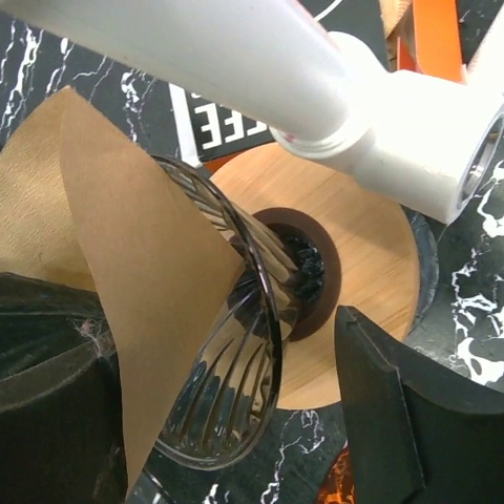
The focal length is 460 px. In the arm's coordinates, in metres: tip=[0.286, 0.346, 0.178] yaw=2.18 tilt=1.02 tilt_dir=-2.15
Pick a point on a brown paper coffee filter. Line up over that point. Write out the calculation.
Brown paper coffee filter: pixel (88, 225)
Spot straight below the gripper: (315, 301)
Offset right in the picture ≈ -0.005 m
Offset up in the picture ≈ 0.023 m
Picture right, in the arm's axes = (cos(yaw), sin(yaw)) = (cos(2.18), sin(2.18)) = (-0.572, 0.820)
Picture up, in the arm's axes = (-sin(yaw), cos(yaw)) = (-0.820, -0.572)
Move = offset right × picture right + offset up × picture up = -0.005 × (-0.572, 0.820) + 0.023 × (-0.820, -0.572) = (-0.016, -0.017) m
Goal = tip + move = (0.286, 0.346) + (-0.016, -0.017) = (0.270, 0.329) m
Length of the move = √((-0.016)² + (-0.017)²) = 0.023 m
Already lined up (within 0.02 m)? 0.023 ≥ 0.02, so no
